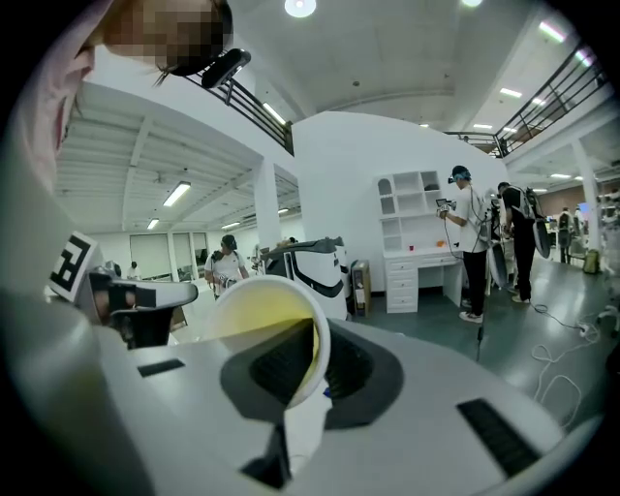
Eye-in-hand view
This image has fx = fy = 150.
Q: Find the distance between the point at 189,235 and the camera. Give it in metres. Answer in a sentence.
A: The camera is 4.43 m from the point at 189,235.
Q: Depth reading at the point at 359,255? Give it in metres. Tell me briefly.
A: 2.28 m or so.
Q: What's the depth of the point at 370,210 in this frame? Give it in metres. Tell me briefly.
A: Around 2.15 m.
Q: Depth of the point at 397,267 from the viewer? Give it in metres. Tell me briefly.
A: Roughly 1.58 m from the viewpoint.
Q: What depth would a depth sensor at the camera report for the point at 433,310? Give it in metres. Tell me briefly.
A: 1.45 m or so.
